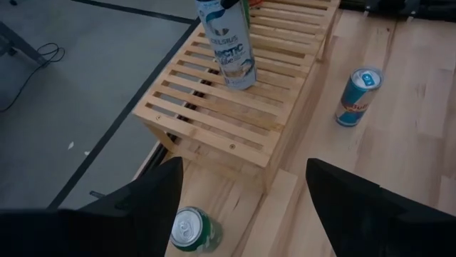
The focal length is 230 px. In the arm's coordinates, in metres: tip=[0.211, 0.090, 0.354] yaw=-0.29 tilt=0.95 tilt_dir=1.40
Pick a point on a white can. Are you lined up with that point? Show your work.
White can: pixel (224, 21)
Going straight down, the gripper lands at: (270, 253)
Gap right in the picture ≈ -0.025 m
Gap up in the picture ≈ 0.217 m
Picture right, in the arm's axes = (cos(yaw), sin(yaw)) = (cos(-0.29), sin(-0.29)) = (0.958, -0.286)
Picture up, in the arm's axes = (-sin(yaw), cos(yaw)) = (0.286, 0.958)
Move = gap right * picture right + gap up * picture up = -0.025 * (0.958, -0.286) + 0.217 * (0.286, 0.958) = (0.038, 0.215) m
Target = tip + move = (0.211, 0.090) + (0.038, 0.215) = (0.249, 0.305) m
Length of the move = sqrt(0.038^2 + 0.215^2) = 0.218 m
Lined up (within 0.02 m)? 0.218 >= 0.02, so no
